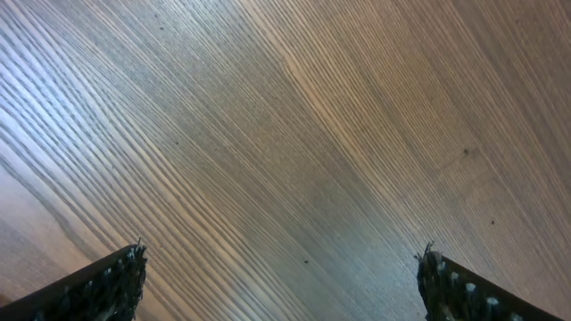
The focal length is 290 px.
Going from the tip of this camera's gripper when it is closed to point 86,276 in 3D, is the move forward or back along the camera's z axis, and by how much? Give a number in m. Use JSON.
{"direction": "back", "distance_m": 0.026}

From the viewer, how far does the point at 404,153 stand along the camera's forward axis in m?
0.258

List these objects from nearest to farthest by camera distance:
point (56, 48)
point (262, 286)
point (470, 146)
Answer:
point (56, 48)
point (470, 146)
point (262, 286)

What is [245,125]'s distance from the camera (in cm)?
24.2

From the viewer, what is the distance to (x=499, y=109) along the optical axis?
25.2cm

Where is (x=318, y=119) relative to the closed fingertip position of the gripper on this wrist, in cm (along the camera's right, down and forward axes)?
(2.9, -6.9, 15.0)

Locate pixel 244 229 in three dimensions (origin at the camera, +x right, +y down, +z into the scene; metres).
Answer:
(-0.038, 0.063, 0.268)

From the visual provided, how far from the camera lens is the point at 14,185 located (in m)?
0.244

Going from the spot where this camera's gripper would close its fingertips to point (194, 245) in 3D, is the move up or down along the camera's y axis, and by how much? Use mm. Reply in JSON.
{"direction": "down", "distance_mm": 45}

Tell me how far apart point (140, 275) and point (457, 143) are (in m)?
0.266

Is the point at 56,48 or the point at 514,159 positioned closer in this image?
the point at 56,48

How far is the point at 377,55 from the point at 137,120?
0.203 metres

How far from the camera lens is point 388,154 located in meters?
0.257

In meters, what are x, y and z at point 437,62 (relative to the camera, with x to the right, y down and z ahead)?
(0.126, -0.082, 0.238)

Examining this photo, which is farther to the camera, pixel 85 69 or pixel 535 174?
pixel 535 174

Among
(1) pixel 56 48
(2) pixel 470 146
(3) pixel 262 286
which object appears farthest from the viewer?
(3) pixel 262 286

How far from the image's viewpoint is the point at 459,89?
0.805ft

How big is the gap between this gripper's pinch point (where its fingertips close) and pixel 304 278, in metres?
0.210

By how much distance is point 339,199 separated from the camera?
26.6 cm

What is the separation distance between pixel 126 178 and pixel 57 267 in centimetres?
11.6

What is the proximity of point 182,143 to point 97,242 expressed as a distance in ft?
0.414

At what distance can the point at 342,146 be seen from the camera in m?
0.253

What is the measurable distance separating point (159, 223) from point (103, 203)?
0.167 ft

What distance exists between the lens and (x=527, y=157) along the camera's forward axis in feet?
0.876

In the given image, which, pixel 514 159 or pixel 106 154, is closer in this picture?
pixel 106 154

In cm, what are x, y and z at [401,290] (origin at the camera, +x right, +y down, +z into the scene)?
(11.9, 13.4, 29.9)

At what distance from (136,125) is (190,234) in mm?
108
